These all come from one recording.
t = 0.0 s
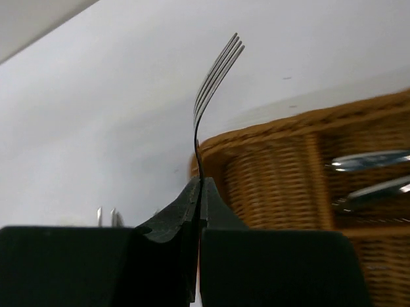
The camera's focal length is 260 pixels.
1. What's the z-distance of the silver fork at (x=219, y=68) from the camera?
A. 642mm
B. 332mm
B.
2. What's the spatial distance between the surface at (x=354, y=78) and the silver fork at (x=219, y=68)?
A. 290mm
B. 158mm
B.
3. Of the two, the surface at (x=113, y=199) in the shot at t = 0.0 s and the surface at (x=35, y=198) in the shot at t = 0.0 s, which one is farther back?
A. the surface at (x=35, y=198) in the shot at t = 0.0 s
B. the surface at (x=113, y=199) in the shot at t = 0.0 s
A.
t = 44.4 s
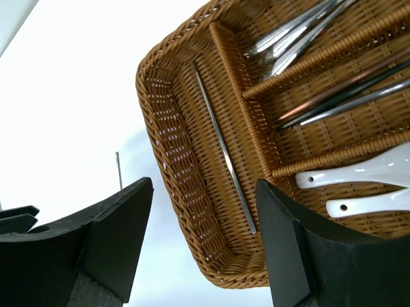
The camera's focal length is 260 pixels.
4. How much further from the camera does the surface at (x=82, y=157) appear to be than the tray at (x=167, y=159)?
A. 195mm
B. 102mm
A.
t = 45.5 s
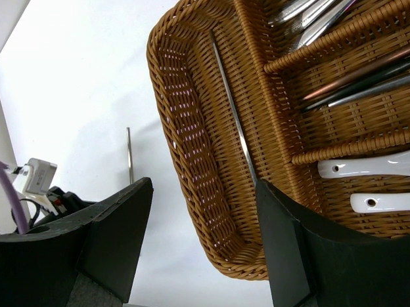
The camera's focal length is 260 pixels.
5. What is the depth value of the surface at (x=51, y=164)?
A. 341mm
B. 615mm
A.
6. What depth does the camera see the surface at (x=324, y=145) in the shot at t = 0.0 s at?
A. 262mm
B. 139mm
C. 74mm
A.
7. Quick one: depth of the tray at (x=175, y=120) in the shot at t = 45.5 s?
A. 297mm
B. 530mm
A.
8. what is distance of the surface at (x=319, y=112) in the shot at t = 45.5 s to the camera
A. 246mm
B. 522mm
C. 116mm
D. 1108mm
A.
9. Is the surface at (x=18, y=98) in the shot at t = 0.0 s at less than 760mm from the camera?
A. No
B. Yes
B.
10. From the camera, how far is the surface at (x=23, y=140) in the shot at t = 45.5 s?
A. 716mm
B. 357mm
A.
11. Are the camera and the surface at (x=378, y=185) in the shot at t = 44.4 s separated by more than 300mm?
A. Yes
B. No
B.
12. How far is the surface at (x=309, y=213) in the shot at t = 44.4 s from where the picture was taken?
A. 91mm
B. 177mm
A.
